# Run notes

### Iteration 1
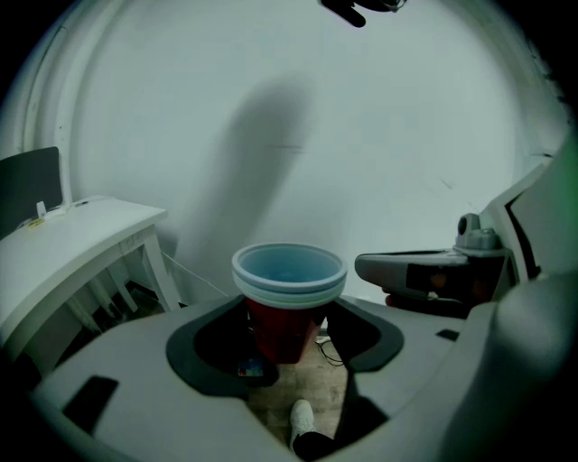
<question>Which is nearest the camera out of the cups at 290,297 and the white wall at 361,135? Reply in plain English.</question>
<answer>Should be the cups.</answer>
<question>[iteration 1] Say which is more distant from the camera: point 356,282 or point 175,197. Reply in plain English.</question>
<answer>That's point 356,282.</answer>

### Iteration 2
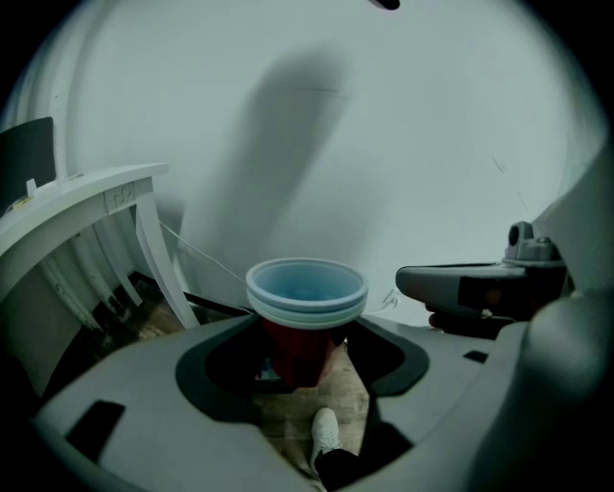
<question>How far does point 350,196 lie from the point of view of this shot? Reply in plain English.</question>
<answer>14.8 in.</answer>
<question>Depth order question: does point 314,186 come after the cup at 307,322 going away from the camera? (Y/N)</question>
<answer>Y</answer>
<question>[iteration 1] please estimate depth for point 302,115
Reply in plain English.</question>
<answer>About 12.8 in.</answer>

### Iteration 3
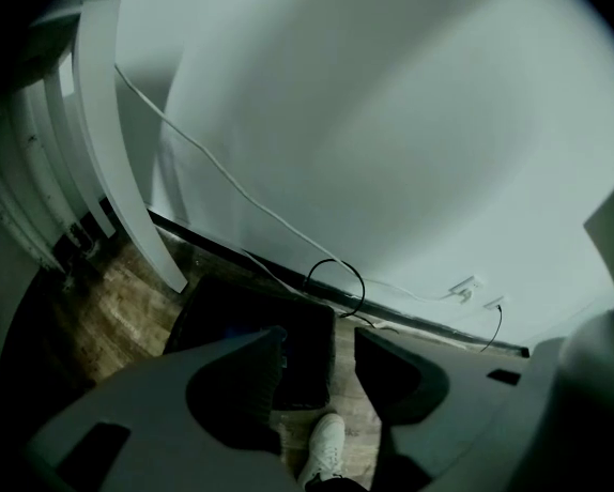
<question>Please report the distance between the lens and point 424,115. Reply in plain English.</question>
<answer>Close to 6.3 in.</answer>
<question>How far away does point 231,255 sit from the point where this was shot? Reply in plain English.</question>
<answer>I'd estimate 21.9 in.</answer>
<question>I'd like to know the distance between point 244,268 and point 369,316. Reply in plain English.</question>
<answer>About 21.4 in apart.</answer>
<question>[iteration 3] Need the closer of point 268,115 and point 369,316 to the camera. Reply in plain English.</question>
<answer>point 268,115</answer>
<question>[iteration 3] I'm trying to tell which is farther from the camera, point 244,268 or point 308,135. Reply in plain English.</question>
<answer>Looks like point 244,268.</answer>

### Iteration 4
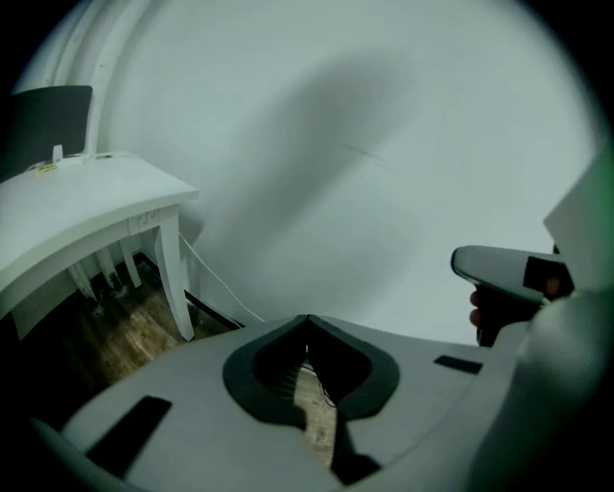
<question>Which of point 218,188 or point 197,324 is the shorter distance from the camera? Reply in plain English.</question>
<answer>Point 218,188 is nearer.</answer>
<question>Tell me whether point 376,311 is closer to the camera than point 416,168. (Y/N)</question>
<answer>N</answer>
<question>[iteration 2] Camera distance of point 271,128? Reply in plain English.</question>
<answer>Maybe 11.6 in.</answer>
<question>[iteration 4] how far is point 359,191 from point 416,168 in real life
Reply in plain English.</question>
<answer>5.9 in</answer>
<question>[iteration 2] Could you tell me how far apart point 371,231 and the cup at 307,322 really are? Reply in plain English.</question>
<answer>I'd say 16.8 in.</answer>
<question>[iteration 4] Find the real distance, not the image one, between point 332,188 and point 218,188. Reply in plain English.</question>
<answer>~13.4 in</answer>
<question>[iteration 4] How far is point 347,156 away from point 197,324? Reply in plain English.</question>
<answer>It's about 39.0 in.</answer>
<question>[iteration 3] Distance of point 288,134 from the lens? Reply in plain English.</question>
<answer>Estimated at 9.6 in.</answer>
